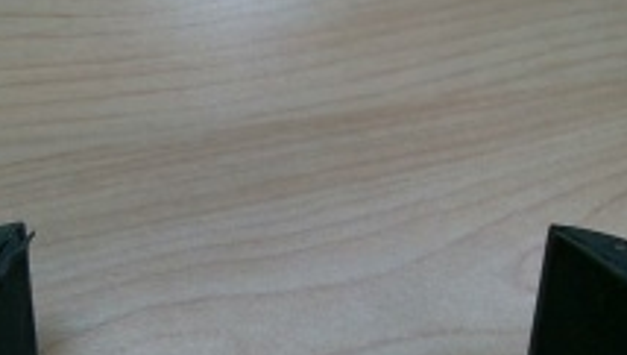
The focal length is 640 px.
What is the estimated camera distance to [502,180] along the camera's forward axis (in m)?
0.138

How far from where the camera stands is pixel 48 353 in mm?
98

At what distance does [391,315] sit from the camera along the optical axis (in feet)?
0.377

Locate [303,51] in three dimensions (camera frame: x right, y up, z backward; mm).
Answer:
(-3, 29, -149)

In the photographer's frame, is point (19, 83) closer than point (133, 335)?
No

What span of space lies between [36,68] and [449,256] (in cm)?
9.3

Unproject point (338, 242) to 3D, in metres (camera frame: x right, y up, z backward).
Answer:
(0.004, -0.012, -0.121)

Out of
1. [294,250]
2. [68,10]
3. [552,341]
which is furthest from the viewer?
[68,10]

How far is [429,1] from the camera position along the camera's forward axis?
16.7 centimetres

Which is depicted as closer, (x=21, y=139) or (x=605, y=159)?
(x=21, y=139)

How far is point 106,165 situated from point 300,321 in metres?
0.048

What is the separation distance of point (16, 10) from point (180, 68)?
0.133 feet

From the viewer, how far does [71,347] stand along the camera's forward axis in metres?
0.100

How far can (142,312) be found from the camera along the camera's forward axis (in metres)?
0.106

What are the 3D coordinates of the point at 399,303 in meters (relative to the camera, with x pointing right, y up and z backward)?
(0.015, -0.023, -0.117)

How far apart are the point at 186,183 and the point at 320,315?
0.119 feet

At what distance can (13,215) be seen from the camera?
0.111 metres

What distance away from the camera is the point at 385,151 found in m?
0.136

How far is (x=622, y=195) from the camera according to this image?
0.142 meters

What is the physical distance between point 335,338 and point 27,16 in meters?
0.098

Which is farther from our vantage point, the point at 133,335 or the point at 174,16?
the point at 174,16

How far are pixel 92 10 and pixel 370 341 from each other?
9.6cm

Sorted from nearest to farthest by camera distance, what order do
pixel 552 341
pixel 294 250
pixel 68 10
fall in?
pixel 552 341, pixel 294 250, pixel 68 10
